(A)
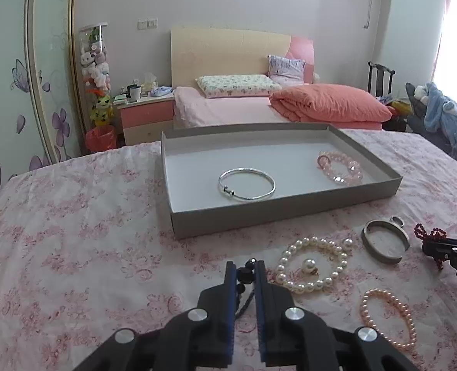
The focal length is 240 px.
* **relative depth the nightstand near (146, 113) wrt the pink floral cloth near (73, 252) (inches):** 62.1
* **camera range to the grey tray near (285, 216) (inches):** 9.9
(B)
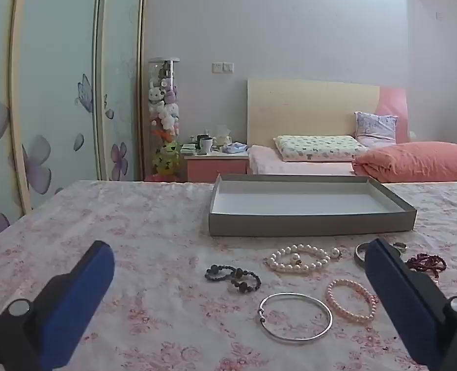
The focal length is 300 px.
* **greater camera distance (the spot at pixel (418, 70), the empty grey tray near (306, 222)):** spot at pixel (418, 70)
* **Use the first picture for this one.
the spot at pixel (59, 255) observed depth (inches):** 7.9
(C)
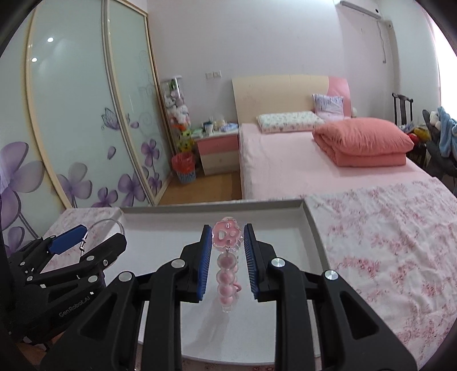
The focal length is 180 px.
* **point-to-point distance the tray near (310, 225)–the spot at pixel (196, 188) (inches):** 66.1
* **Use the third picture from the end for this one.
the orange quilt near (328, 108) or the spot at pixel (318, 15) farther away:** spot at pixel (318, 15)
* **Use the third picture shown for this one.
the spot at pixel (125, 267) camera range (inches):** 8.3
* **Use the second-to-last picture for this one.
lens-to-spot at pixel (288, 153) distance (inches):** 80.1
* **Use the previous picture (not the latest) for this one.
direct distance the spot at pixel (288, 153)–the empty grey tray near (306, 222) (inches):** 65.7
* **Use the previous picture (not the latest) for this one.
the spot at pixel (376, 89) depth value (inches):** 92.1
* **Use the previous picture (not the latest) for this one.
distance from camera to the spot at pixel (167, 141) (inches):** 91.4
